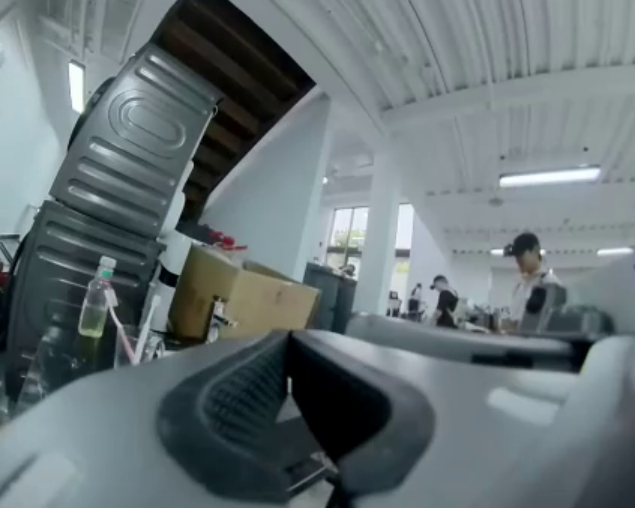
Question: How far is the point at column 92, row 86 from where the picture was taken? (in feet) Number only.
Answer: 5

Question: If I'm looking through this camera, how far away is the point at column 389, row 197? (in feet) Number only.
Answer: 7

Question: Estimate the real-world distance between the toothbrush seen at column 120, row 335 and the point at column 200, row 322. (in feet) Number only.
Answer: 2

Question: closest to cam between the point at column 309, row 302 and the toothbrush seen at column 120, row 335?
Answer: toothbrush seen at column 120, row 335

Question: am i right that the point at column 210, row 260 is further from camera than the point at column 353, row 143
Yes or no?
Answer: No

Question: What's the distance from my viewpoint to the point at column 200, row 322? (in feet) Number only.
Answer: 3

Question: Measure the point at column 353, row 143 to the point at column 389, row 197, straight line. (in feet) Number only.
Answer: 3

